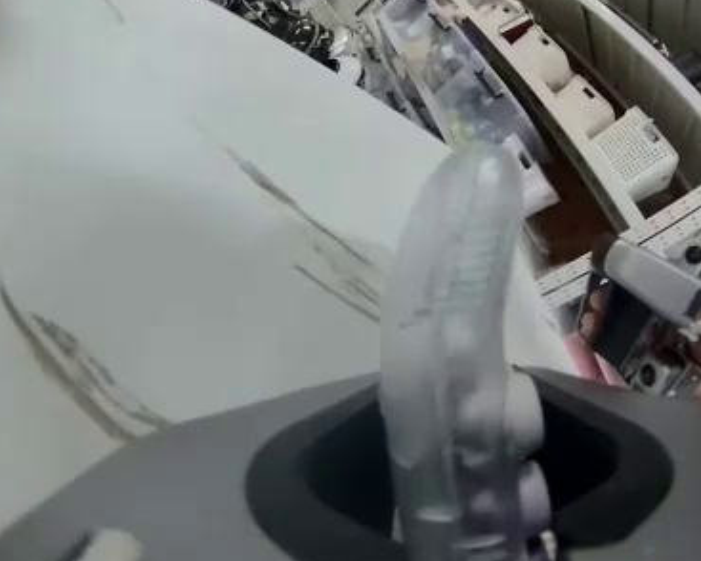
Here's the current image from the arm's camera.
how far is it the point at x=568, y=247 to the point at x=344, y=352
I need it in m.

Approx. 1.535 m.

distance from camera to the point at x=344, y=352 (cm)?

Approx. 13.8 cm.

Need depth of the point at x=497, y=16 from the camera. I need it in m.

Approx. 0.896 m.

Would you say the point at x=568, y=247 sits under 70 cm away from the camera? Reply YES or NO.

NO.

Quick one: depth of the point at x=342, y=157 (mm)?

Approx. 201 mm.

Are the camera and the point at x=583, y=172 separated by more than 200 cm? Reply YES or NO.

NO.

